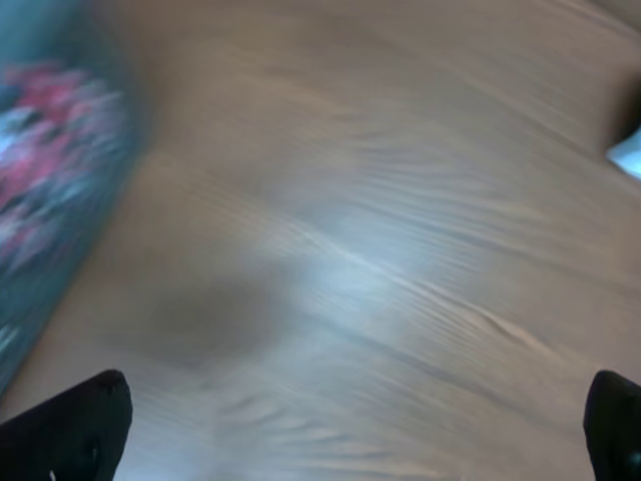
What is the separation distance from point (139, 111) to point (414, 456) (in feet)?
1.345

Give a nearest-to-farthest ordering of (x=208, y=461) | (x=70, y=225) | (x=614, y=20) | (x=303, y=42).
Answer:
(x=70, y=225) → (x=208, y=461) → (x=303, y=42) → (x=614, y=20)

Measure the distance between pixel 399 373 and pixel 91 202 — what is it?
12.01 inches

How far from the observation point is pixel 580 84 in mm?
464

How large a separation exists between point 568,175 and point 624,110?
111 mm

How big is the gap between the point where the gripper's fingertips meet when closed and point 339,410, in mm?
334

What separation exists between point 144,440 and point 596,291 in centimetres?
47.1

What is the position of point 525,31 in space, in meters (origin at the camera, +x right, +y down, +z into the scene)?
(0.224, -0.229, 0.458)

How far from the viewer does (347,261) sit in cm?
41.4

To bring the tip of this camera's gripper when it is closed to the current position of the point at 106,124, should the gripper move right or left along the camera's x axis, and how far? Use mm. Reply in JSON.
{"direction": "left", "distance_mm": 157}

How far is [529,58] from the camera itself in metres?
0.457

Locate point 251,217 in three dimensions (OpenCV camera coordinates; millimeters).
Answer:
(-62, -21, 404)

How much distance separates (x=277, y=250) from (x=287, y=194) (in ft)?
0.175

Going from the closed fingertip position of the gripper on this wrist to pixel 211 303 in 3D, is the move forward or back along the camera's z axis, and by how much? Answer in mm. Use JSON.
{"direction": "forward", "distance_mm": 300}

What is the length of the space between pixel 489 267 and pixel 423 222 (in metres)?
0.084

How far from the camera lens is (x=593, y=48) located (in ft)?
1.540

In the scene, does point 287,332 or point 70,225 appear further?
point 287,332

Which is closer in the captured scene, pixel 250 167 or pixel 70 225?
pixel 70 225

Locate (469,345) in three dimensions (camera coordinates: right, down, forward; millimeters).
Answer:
(150, 106, 426)

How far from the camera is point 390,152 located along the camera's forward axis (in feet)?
1.401

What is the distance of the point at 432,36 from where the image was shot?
0.442 metres

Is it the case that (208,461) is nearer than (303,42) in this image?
Yes

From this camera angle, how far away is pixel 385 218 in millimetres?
422

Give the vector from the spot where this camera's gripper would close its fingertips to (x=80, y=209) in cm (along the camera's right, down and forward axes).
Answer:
(-18.0, -5.7, 23.3)

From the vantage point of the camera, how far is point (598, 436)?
7.8 centimetres

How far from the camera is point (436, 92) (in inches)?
17.26

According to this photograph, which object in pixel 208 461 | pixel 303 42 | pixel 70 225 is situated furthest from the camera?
pixel 303 42
